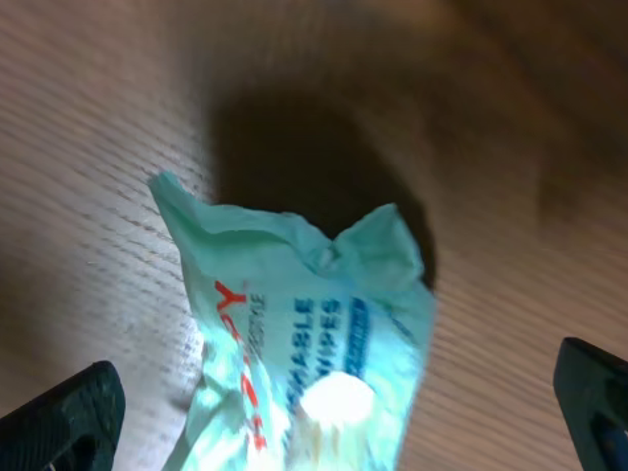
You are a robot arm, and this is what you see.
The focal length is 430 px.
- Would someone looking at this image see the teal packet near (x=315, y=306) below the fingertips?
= no
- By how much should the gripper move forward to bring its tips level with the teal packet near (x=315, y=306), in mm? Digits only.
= 14
